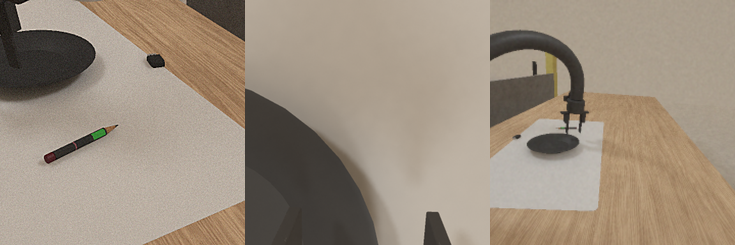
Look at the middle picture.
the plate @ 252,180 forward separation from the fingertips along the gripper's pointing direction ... 1.3 in
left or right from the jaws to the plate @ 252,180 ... left
